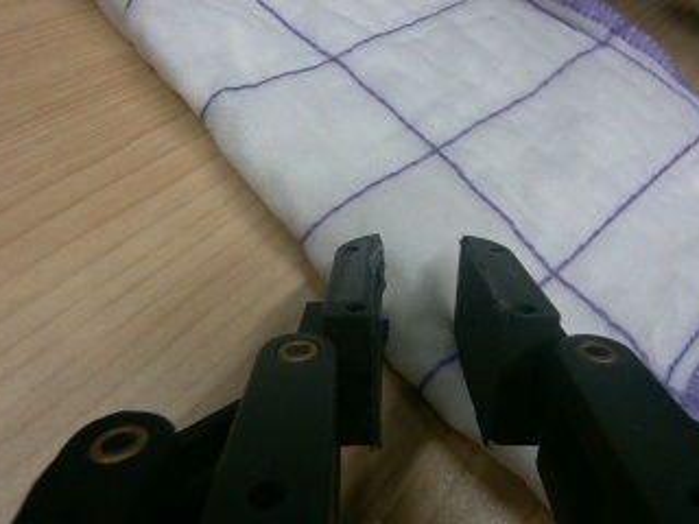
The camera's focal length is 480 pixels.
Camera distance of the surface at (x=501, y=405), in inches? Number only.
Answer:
2.9
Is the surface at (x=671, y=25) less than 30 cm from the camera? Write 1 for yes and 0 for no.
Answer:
1
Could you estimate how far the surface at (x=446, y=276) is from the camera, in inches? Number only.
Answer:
4.1
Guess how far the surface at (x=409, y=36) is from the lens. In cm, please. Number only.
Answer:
16.6
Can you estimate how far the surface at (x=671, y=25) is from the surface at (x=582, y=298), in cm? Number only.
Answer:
14.7
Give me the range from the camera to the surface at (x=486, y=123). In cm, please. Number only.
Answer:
14.8
